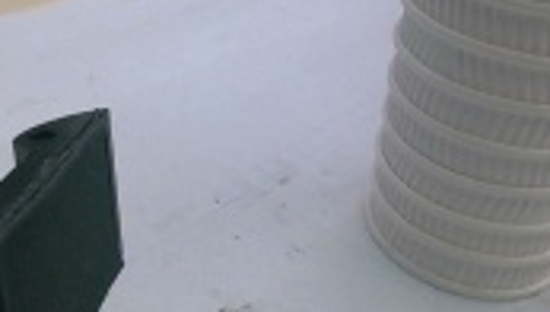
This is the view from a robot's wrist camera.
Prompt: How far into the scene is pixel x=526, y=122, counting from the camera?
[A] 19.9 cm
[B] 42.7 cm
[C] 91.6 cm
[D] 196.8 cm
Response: A

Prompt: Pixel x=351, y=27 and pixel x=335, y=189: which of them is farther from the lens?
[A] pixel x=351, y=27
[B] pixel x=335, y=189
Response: A

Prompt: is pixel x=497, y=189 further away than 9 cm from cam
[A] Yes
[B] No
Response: A

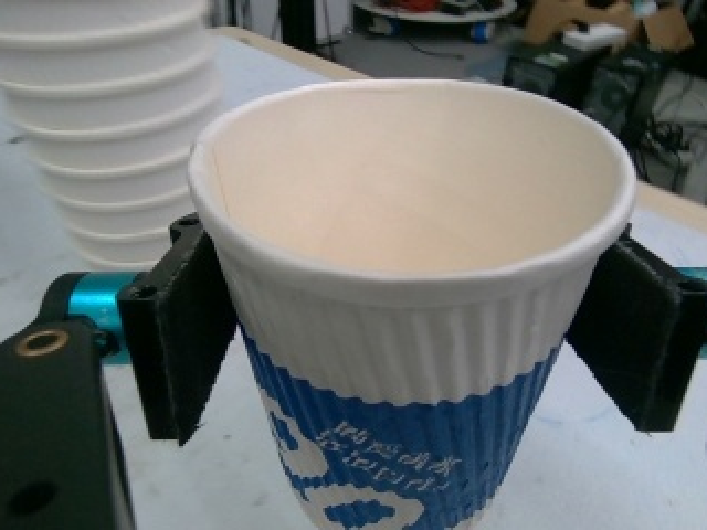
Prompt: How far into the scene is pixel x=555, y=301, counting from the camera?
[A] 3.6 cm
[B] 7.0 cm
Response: B

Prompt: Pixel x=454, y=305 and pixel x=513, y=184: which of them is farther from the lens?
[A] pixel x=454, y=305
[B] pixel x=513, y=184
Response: B

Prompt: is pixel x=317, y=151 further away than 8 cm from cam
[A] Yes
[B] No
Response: A

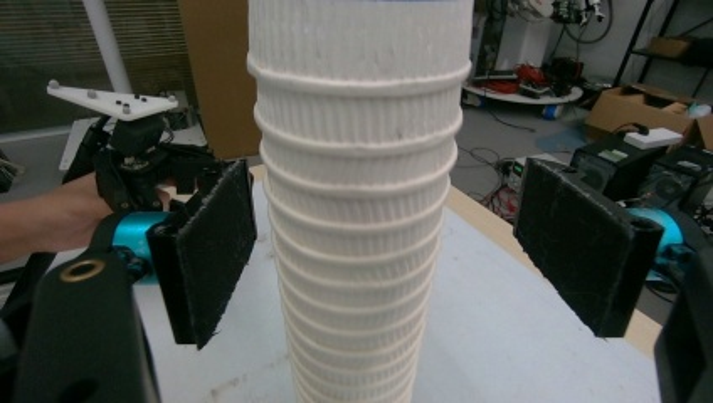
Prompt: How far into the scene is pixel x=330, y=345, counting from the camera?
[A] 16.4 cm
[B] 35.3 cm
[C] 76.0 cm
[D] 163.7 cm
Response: A

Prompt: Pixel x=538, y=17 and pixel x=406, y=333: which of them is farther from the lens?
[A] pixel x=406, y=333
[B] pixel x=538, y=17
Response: B

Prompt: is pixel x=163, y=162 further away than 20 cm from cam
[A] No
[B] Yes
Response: B

